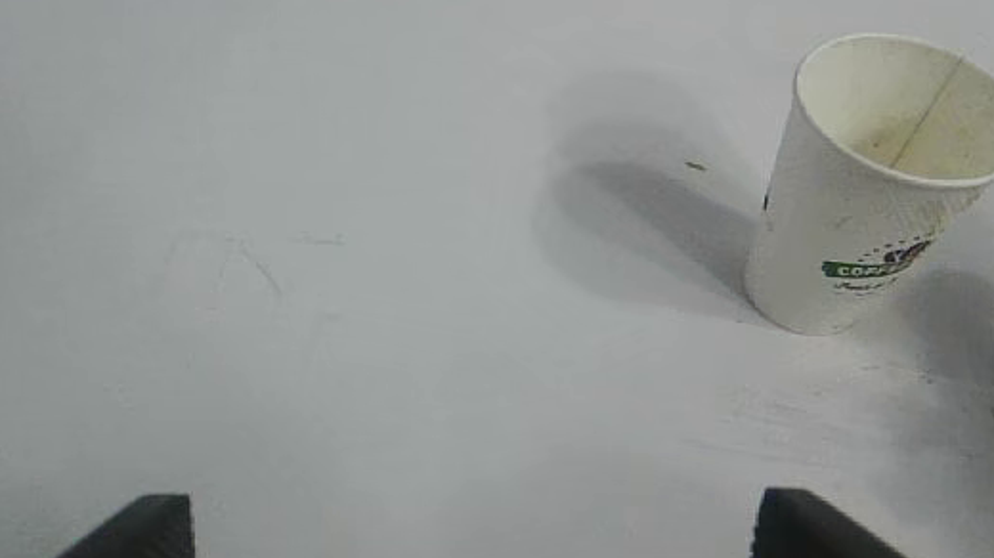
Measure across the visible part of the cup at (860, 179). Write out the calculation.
True size: about 7.6 cm
Opposite edges: (791, 111), (928, 246)
Size in pixels = sqrt((928 - 791)^2 + (246 - 111)^2) = 192 px
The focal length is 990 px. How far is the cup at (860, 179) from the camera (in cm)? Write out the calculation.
Depth = focal length * true size / size in pixels = 990 * 7.6 / 192 = 39.2 cm
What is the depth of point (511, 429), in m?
0.413
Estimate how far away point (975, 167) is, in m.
0.386
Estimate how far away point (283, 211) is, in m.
0.479
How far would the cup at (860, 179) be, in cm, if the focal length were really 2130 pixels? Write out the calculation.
Depth = focal length * true size / size in pixels = 2130 * 7.6 / 192 = 84.3 cm
